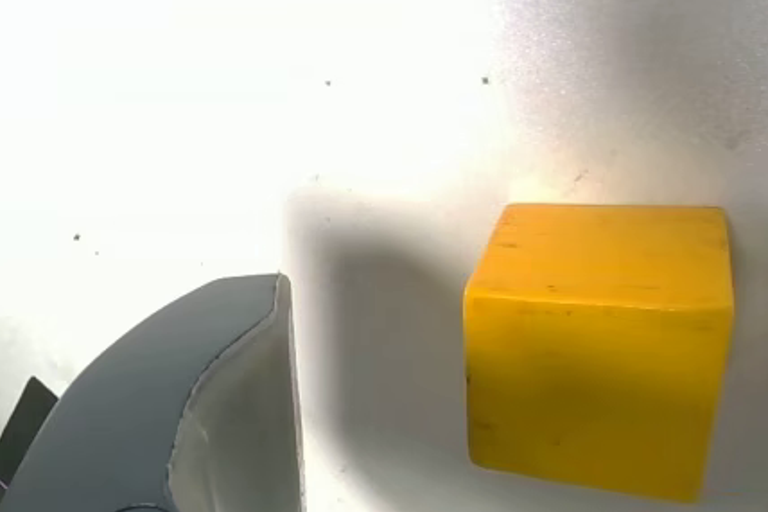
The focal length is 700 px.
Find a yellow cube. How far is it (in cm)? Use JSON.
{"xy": [596, 308], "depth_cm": 11.1}
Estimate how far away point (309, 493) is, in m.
0.226
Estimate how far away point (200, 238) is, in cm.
19.0
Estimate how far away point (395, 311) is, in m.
0.176
